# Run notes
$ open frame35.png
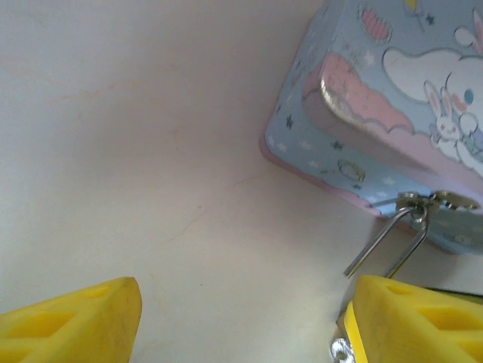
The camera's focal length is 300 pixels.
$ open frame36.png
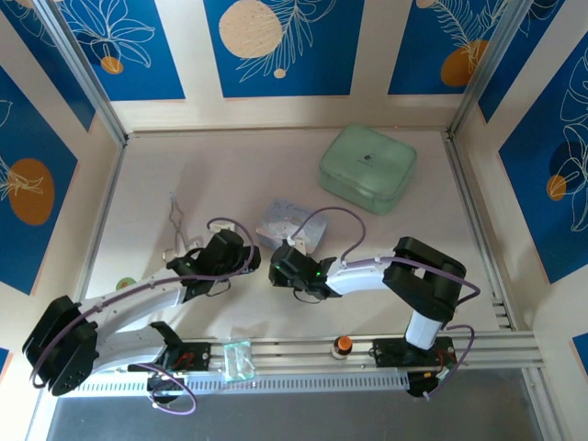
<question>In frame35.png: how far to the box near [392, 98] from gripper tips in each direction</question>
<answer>6.0 cm right, 4.8 cm up and 5.8 cm forward in the gripper frame.</answer>
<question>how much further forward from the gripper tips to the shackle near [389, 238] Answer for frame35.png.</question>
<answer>It's 9.3 cm.</answer>
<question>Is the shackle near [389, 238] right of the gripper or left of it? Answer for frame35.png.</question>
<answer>Right.</answer>
